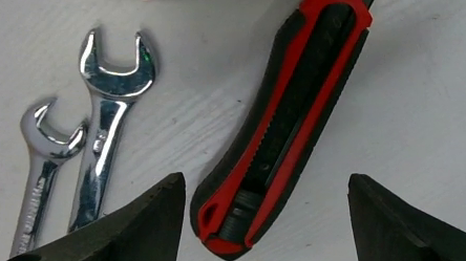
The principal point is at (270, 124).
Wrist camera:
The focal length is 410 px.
- Tell me the x, y, z offset in m from the gripper's fingertips to the red-and-black handle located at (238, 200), along camera axes x forward, y left, z up.
= (0.041, 0.013, -0.012)
